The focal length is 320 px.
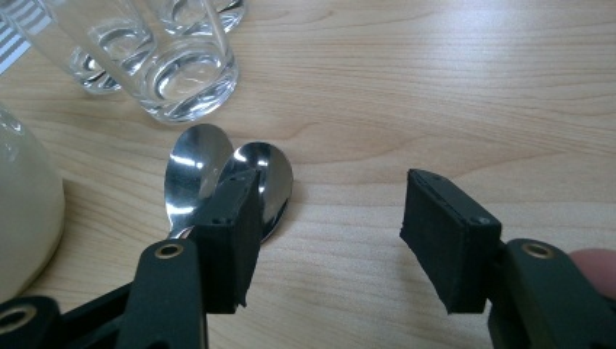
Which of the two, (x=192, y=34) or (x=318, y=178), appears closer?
(x=318, y=178)

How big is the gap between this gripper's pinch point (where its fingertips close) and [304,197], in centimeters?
3.4

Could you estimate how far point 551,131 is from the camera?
13.6 cm

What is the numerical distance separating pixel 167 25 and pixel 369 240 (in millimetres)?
198

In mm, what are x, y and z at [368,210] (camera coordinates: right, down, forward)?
(27, 15, 135)

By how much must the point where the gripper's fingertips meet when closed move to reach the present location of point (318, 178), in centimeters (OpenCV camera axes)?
(-0.3, -0.7, 3.6)

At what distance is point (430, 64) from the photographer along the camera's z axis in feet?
0.56

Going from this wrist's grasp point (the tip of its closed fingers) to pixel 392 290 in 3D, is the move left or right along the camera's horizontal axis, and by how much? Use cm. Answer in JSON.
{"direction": "right", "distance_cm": 2.3}

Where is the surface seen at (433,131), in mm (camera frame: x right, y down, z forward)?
(60, -21, 149)

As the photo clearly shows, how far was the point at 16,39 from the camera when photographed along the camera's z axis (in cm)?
29.5

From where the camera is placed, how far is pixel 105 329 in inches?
2.37

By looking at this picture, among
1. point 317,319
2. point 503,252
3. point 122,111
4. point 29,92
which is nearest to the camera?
point 503,252

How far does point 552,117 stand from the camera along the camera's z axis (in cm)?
14.0

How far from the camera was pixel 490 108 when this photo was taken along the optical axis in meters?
0.15

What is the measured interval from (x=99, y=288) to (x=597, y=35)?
270 millimetres

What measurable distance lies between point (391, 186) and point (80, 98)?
225mm

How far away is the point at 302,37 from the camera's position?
0.21 meters

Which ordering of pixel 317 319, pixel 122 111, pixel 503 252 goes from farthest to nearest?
pixel 122 111
pixel 317 319
pixel 503 252

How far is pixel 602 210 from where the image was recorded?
0.381 ft

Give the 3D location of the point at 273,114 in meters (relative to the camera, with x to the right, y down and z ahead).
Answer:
(-0.018, -0.034, 0.176)

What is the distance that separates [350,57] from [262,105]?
6.0 centimetres

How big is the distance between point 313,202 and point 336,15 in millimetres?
139

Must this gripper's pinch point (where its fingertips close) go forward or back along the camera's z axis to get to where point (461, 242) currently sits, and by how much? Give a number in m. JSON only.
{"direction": "back", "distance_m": 0.042}

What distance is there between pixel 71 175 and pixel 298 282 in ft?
0.51

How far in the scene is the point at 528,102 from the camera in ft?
0.48

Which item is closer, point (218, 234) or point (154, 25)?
point (218, 234)

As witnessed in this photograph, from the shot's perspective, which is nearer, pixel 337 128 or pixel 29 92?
pixel 337 128
